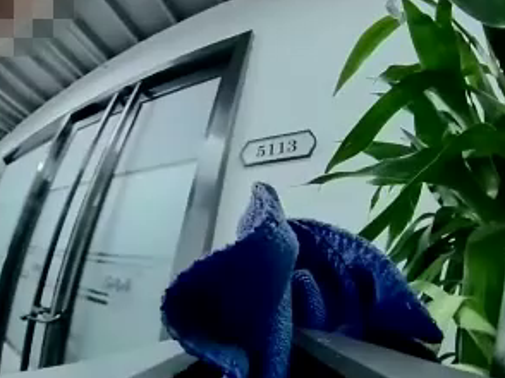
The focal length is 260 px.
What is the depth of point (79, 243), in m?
1.14
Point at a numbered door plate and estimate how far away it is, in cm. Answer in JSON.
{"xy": [294, 145], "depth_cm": 83.1}
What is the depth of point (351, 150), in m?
0.29
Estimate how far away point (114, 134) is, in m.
1.39
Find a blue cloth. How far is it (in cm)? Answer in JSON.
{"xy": [234, 308], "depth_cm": 8.0}
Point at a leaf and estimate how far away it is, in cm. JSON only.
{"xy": [371, 38], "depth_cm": 37.6}
